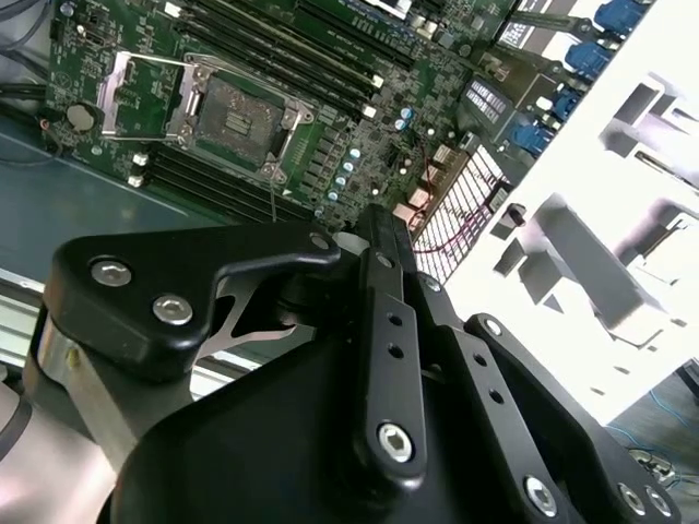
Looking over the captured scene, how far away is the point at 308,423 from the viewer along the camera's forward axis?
0.222 feet

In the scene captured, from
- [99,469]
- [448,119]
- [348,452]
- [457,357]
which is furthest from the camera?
[99,469]

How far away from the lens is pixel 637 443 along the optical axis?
5.941ft

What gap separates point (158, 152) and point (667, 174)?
1.377 ft

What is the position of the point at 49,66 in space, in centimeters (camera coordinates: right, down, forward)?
(-22.4, -14.6, 32.2)

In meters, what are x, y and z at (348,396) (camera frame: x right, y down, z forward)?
(0.000, 0.023, 0.073)

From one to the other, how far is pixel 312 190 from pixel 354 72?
0.322ft

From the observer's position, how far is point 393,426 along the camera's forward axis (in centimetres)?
6.6

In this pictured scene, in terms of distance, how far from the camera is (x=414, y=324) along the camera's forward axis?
95mm

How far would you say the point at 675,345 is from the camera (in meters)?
0.47

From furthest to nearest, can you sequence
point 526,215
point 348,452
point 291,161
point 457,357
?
point 291,161 > point 526,215 > point 457,357 > point 348,452

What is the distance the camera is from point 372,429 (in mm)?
63

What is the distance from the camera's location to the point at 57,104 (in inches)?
13.24

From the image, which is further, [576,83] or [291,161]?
[291,161]

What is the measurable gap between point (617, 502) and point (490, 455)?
2.5 cm

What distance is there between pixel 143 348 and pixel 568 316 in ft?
1.53

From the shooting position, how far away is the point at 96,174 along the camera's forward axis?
36.1 cm

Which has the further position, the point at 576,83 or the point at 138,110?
the point at 138,110

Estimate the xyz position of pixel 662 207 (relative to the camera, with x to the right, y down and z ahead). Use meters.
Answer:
(0.276, -0.046, 0.376)

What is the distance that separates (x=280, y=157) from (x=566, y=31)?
0.21 m

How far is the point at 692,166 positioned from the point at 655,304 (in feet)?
0.54

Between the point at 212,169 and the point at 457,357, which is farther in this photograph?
the point at 212,169

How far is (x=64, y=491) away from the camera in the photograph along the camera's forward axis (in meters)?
0.38
